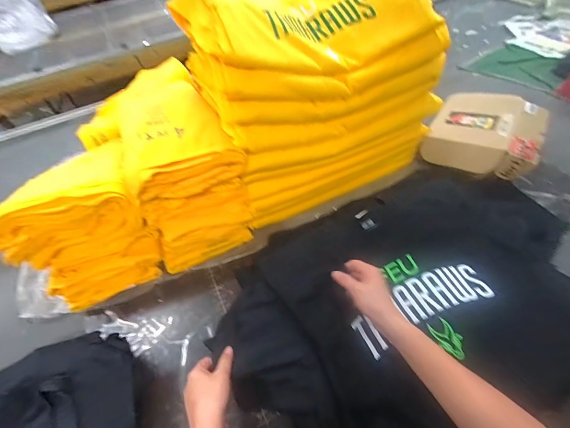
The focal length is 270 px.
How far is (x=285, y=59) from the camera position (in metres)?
0.510

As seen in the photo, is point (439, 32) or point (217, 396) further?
point (439, 32)

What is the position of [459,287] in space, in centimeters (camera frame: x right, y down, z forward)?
(32.7, 13.8, 50.2)

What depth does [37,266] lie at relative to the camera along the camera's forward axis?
53.3 centimetres

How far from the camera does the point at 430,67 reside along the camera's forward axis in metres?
0.639

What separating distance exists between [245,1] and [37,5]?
2.390 m

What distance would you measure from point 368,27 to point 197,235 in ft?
1.931

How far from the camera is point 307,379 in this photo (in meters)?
0.428

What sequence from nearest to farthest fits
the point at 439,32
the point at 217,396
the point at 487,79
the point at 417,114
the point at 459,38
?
the point at 217,396 → the point at 439,32 → the point at 417,114 → the point at 487,79 → the point at 459,38

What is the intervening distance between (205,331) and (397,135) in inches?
27.79

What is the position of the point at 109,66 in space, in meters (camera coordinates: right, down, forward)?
(-1.045, -0.873, 1.586)

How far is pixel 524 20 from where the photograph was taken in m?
1.421

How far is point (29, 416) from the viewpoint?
38.7 cm

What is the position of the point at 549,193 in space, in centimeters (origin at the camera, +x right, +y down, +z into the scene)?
(67.4, -5.2, 68.5)

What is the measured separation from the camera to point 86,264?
568mm

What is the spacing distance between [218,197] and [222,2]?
1.187ft

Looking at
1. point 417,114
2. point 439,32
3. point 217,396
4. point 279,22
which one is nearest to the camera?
point 217,396

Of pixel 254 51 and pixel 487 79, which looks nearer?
pixel 254 51

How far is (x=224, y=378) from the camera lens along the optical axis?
1.314 ft

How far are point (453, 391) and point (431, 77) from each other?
0.655 meters

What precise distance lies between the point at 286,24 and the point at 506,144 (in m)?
0.629

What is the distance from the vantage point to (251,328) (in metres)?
0.471

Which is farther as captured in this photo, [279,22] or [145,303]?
[145,303]
